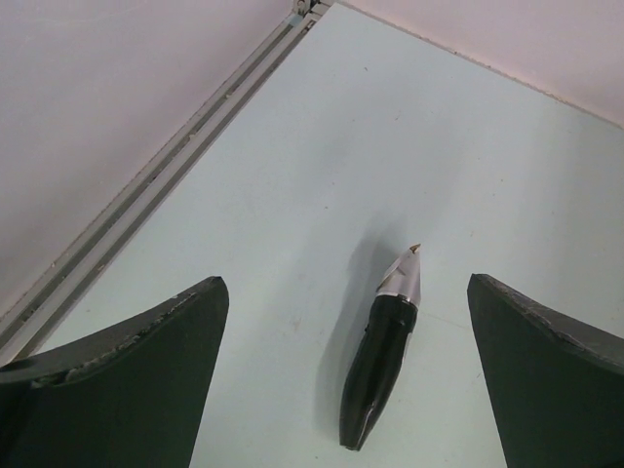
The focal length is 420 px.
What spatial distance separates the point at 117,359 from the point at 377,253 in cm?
35.1

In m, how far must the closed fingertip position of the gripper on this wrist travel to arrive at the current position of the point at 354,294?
0.250

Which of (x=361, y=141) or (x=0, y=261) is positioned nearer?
(x=0, y=261)

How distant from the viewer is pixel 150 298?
0.374 metres

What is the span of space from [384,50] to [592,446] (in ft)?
1.939

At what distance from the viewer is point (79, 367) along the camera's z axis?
0.076 m

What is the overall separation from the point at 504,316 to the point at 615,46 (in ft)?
1.929

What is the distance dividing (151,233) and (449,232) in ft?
0.982

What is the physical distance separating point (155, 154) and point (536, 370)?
486 millimetres

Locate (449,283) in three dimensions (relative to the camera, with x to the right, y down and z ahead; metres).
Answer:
(0.139, 0.050, 0.410)

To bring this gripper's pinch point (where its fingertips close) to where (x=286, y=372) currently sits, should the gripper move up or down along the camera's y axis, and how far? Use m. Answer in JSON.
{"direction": "down", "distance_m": 0.097}

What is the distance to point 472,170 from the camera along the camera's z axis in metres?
0.487

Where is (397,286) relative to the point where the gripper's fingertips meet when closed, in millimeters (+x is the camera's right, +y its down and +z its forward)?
(63, 26, 213)

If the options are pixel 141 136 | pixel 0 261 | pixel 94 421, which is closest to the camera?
pixel 94 421

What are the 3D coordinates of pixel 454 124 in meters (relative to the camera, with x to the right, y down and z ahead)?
(0.183, -0.141, 0.523)

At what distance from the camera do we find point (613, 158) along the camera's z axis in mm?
527

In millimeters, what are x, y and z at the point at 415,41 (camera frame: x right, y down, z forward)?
(152, -281, 598)

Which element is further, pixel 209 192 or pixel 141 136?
pixel 141 136

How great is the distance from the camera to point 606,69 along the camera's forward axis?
0.531m

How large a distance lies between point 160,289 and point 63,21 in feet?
0.717

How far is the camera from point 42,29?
314mm

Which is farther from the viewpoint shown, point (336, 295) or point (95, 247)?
point (95, 247)

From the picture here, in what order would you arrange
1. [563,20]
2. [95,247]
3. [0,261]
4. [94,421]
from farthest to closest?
1. [563,20]
2. [95,247]
3. [0,261]
4. [94,421]

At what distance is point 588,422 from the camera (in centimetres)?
7.1

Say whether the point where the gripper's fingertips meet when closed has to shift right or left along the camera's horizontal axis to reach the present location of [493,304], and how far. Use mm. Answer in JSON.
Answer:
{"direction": "right", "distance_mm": 41}

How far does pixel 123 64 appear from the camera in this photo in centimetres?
39.8

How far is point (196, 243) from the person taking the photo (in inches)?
15.95
